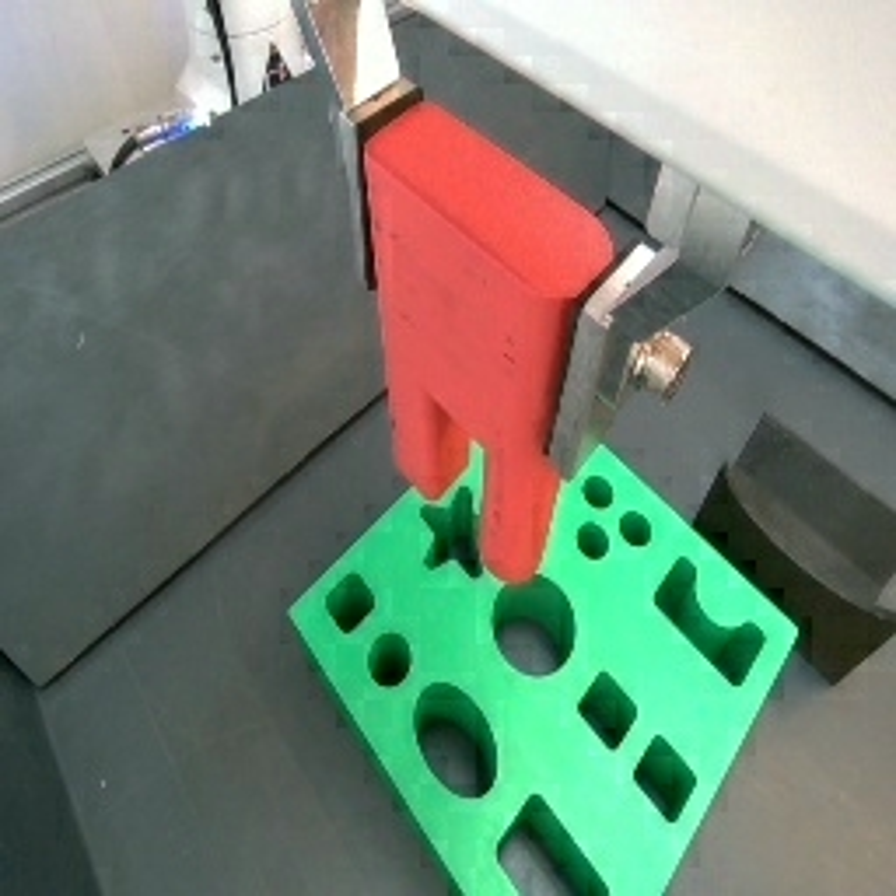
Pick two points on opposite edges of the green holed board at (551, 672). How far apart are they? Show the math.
Actual span ≈ 22.7 cm
Edge pixels: (409, 815), (691, 533)
Apparent span = √((691 − 409)² + (815 − 533)²) = 399 px
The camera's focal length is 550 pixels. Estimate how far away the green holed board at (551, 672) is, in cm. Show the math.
Distance = focal length × actual span ÷ apparent span = 550 × 22.7 ÷ 399 = 31.3 cm
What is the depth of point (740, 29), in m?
0.062
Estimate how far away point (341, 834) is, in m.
0.329
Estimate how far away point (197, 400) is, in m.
0.411
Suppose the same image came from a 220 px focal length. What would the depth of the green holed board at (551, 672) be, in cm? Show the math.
Distance = focal length × actual span ÷ apparent span = 220 × 22.7 ÷ 399 = 12.5 cm
